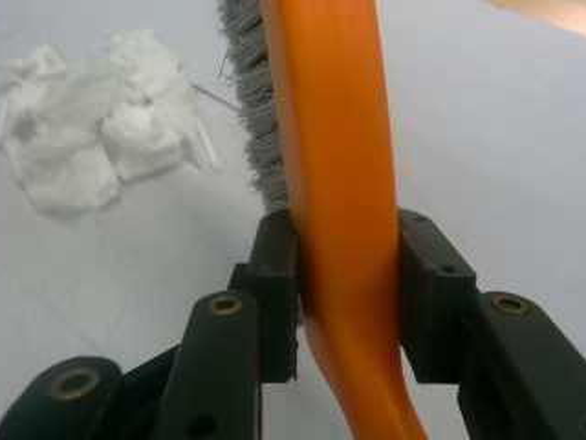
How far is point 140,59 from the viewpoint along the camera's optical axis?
0.969 ft

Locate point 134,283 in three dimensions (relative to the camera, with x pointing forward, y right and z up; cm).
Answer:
(19.9, -7.8, -3.1)

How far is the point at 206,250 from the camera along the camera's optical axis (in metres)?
0.208

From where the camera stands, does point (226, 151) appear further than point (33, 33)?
No

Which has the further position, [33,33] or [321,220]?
[33,33]

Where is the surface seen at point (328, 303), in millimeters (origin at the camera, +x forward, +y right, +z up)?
(88, 8, -18)

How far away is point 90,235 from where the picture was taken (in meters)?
0.214

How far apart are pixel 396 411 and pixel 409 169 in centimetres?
17.0

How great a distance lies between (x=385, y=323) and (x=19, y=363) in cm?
17.1

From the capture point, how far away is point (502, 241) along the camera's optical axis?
20.9 cm

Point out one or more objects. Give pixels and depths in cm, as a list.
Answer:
- paper [86, 129]: 25.7 cm

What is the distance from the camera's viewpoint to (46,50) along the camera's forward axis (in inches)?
12.06

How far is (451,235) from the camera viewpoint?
0.211 metres

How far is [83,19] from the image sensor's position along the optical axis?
0.329 m

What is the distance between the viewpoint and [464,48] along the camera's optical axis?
30.5cm

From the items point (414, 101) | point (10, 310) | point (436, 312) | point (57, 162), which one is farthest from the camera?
point (414, 101)

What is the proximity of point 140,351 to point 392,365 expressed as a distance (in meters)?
0.131

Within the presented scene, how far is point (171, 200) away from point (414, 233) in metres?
0.168
